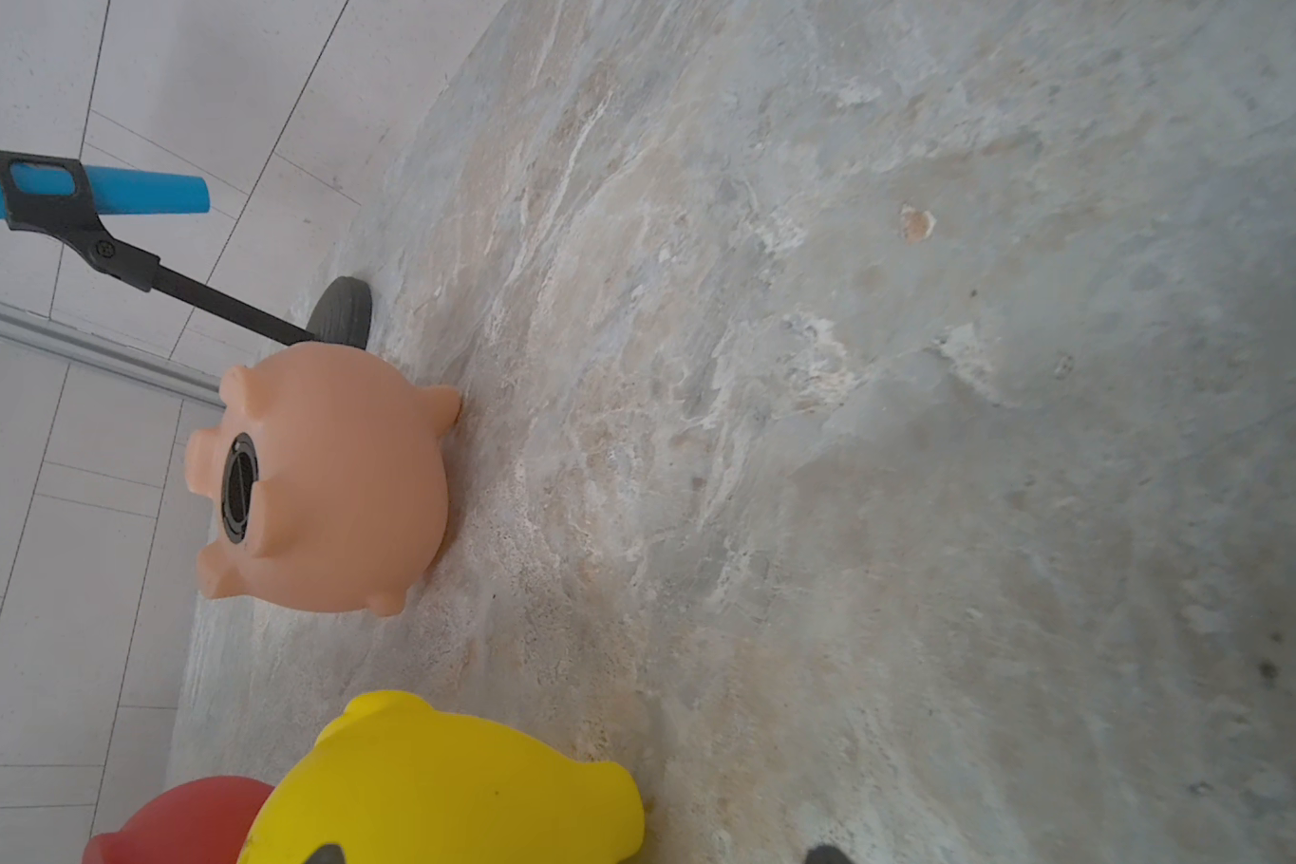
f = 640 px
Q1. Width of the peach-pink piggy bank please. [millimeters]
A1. 120

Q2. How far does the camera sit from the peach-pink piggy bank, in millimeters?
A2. 256

